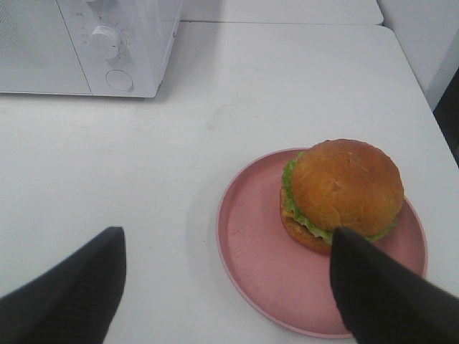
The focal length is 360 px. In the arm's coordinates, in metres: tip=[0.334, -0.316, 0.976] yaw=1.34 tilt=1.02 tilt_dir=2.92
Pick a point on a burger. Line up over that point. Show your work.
Burger: pixel (344, 188)
Where the gripper would land: below the image
Gap right in the image ≈ 0.105 m
Gap up in the image ≈ 0.124 m
Image right, in the arm's axes = (cos(yaw), sin(yaw)) = (cos(1.34), sin(1.34)) = (0.229, 0.973)
Image up, in the arm's axes = (-sin(yaw), cos(yaw)) = (-0.973, 0.229)
Move = gap right · image right + gap up · image up = 0.105 · (0.229, 0.973) + 0.124 · (-0.973, 0.229) = (-0.097, 0.131) m
Target = tip + move = (0.334, -0.316) + (-0.097, 0.131) = (0.237, -0.185) m
Distance to move = √((-0.097)² + 0.131²) = 0.163 m
Lined up before the move (within 0.02 m)? 0.163 ≥ 0.02, so no
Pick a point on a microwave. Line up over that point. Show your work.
Microwave: pixel (108, 43)
Where the gripper would land: below the image
Gap right in the image ≈ -0.141 m
Gap up in the image ≈ 0.328 m
Image right, in the arm's axes = (cos(yaw), sin(yaw)) = (cos(1.34), sin(1.34)) = (0.229, 0.973)
Image up, in the arm's axes = (-sin(yaw), cos(yaw)) = (-0.973, 0.229)
Move = gap right · image right + gap up · image up = -0.141 · (0.229, 0.973) + 0.328 · (-0.973, 0.229) = (-0.351, -0.062) m
Target = tip + move = (0.334, -0.316) + (-0.351, -0.062) = (-0.017, -0.378) m
Distance to move = √((-0.351)² + (-0.062)²) = 0.356 m
Lined up before the move (within 0.02 m)? 0.356 ≥ 0.02, so no
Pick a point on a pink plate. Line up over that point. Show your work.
Pink plate: pixel (258, 244)
Where the gripper would land: below the image
Gap right in the image ≈ 0.036 m
Gap up in the image ≈ 0.110 m
Image right, in the arm's axes = (cos(yaw), sin(yaw)) = (cos(1.34), sin(1.34)) = (0.229, 0.973)
Image up, in the arm's axes = (-sin(yaw), cos(yaw)) = (-0.973, 0.229)
Move = gap right · image right + gap up · image up = 0.036 · (0.229, 0.973) + 0.110 · (-0.973, 0.229) = (-0.099, 0.060) m
Target = tip + move = (0.334, -0.316) + (-0.099, 0.060) = (0.235, -0.256) m
Distance to move = √((-0.099)² + 0.060²) = 0.116 m
Lined up before the move (within 0.02 m)? 0.116 ≥ 0.02, so no
